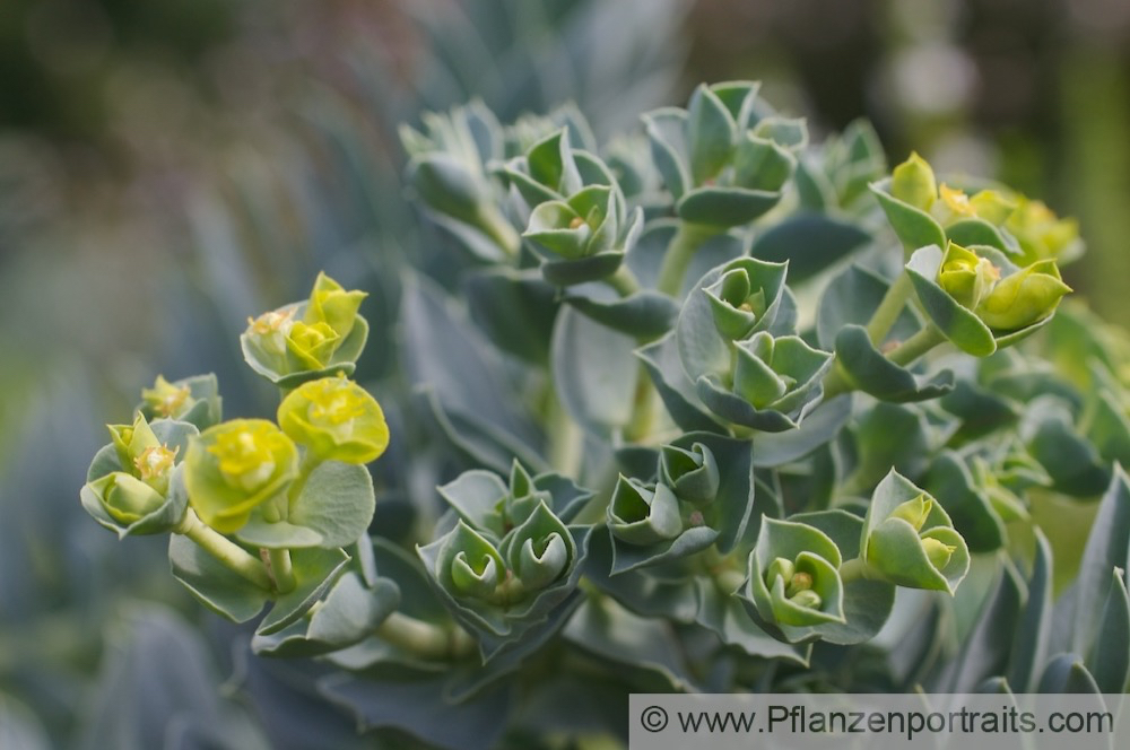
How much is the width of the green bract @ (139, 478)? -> Maybe 15 mm.
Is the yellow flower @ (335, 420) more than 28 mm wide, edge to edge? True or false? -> False
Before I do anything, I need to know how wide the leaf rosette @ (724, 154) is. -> My estimate is 21 mm.
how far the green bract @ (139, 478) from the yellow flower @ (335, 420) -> approx 27 mm
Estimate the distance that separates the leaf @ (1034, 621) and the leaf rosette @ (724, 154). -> Just about 81 mm.
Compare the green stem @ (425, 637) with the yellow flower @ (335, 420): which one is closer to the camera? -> Going with the yellow flower.
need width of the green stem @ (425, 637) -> Approximately 5 mm.
